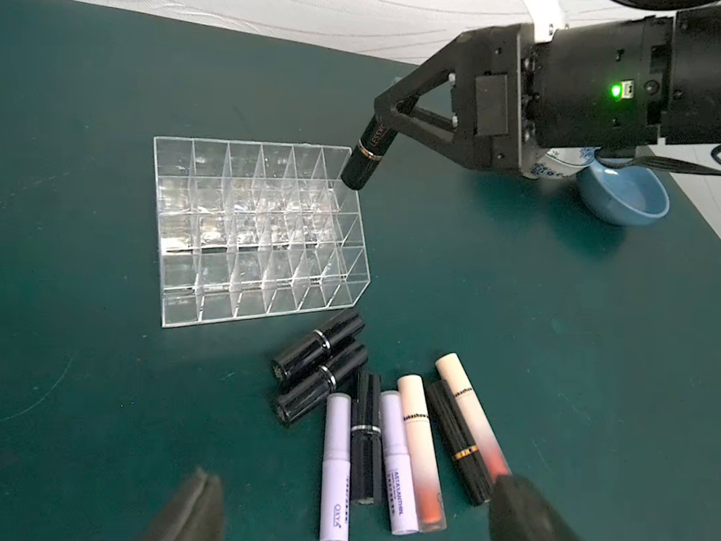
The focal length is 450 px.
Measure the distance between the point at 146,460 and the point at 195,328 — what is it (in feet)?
0.268

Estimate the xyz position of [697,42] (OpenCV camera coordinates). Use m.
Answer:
(0.132, -0.084, 0.174)

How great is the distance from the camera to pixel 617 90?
0.193 m

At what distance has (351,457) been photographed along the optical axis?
0.974 feet

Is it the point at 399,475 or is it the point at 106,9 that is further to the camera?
the point at 106,9

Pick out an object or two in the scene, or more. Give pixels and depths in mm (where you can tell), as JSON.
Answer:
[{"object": "clear organizer", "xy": [257, 230]}, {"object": "black lipstick", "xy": [365, 161], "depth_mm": 289}]

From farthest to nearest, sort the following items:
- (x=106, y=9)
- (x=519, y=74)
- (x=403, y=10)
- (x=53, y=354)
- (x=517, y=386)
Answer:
(x=403, y=10), (x=106, y=9), (x=517, y=386), (x=53, y=354), (x=519, y=74)

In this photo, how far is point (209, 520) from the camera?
9.4 centimetres

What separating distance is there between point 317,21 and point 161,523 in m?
0.562

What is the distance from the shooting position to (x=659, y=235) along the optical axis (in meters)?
0.589

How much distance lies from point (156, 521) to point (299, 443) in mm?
229

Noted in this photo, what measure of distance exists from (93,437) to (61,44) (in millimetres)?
339

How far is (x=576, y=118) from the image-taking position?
0.677 feet

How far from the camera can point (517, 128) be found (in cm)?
21.3

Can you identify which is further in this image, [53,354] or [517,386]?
[517,386]

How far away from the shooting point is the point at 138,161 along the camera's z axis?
0.366 meters

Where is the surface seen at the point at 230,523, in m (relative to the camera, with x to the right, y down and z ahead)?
(-0.074, 0.134, 0.265)

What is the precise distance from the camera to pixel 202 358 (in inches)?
12.03
